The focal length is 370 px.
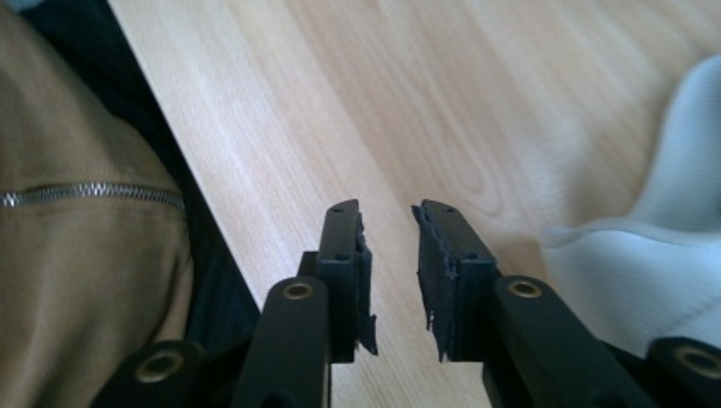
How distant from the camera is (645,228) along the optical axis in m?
0.102

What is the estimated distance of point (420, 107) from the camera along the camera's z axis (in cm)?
17.9

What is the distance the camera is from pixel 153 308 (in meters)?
0.221

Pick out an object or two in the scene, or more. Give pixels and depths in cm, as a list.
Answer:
- tan sleeve (77, 255): 19.3 cm

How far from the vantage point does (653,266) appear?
9.9 cm

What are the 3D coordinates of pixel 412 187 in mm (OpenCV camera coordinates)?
(25, -8, 175)

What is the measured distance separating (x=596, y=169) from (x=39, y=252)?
0.901 ft

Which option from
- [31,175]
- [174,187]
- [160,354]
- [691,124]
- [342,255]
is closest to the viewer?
[160,354]

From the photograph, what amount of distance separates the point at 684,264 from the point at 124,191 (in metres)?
0.249

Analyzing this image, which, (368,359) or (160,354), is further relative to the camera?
(368,359)

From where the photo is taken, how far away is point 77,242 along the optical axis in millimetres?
194

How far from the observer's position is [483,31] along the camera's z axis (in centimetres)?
18.0

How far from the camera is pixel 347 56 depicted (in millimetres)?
185

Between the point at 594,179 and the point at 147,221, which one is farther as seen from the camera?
the point at 147,221

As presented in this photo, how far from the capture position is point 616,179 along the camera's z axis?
0.543 feet

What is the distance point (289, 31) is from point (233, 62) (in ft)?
0.109

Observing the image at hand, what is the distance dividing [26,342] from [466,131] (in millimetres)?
233

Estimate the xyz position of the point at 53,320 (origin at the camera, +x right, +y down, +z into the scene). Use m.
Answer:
(-0.152, 0.058, 0.183)
